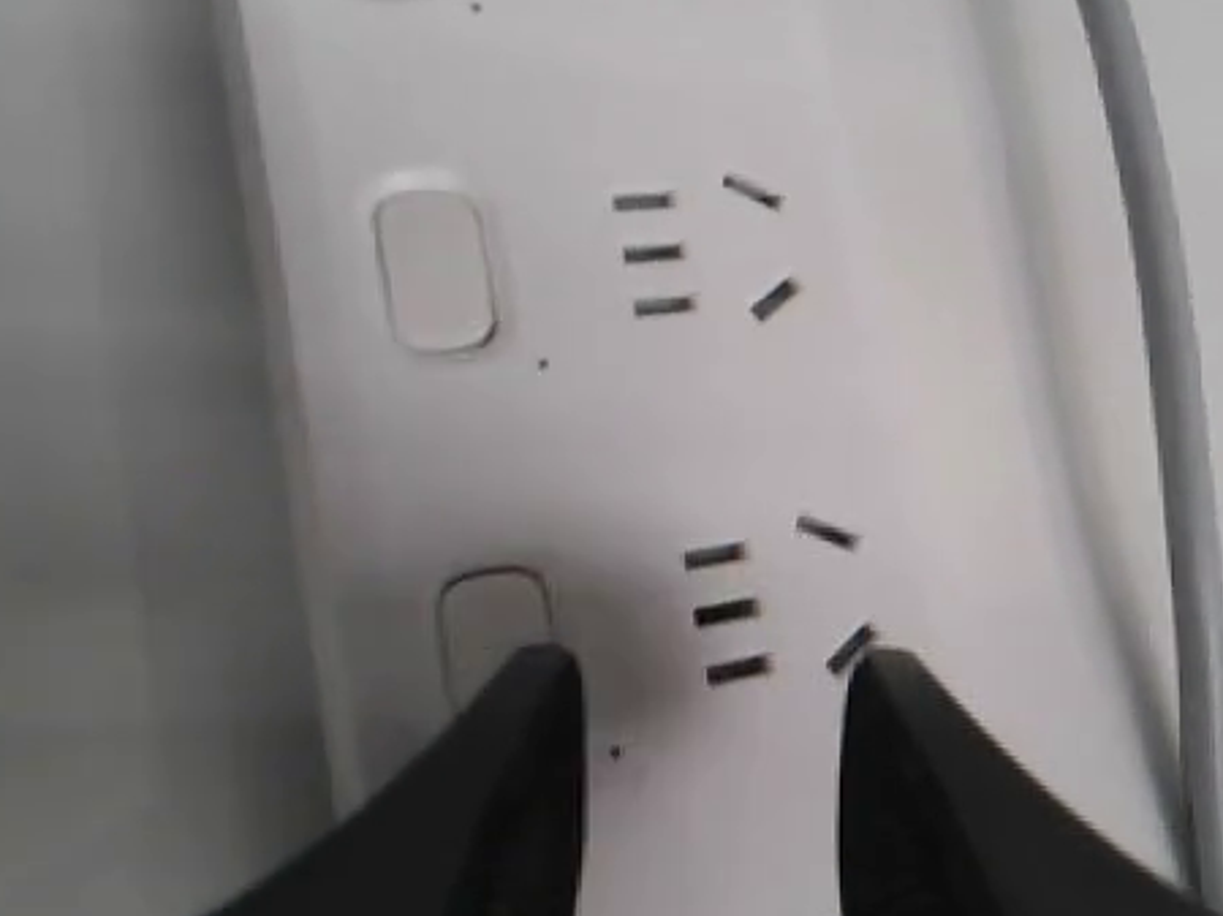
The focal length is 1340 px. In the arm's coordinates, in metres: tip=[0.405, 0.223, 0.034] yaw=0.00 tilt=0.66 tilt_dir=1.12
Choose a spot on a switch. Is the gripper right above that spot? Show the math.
Switch: at (482, 615)
Spot straight below the gripper: (639, 803)
Gap right in the picture: about -0.017 m
Gap up in the picture: about 0.019 m
Picture right, in the arm's axes = (cos(yaw), sin(yaw)) = (cos(0.00), sin(0.00)) = (1.000, 0.000)
Picture up, in the arm's axes = (-sin(yaw), cos(yaw)) = (0.000, 1.000)
Move = gap right * picture right + gap up * picture up = -0.017 * (1.000, 0.000) + 0.019 * (0.000, 1.000) = (-0.017, 0.019) m
Goal = tip + move = (0.405, 0.223) + (-0.017, 0.019) = (0.388, 0.242) m
Length of the move = sqrt((-0.017)^2 + 0.019^2) = 0.025 m
Lined up (within 0.02 m)? 0.025 >= 0.02, so no
